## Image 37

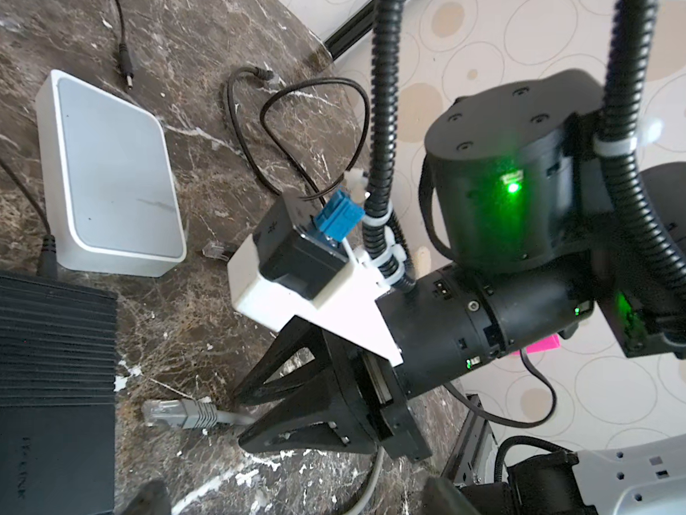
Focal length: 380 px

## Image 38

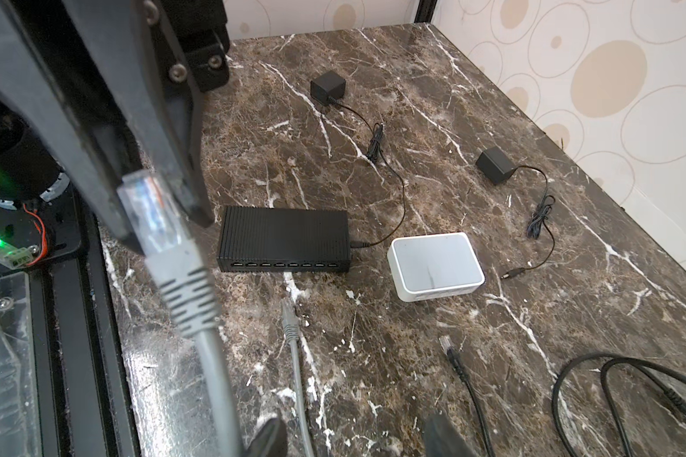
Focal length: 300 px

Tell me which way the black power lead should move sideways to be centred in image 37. right
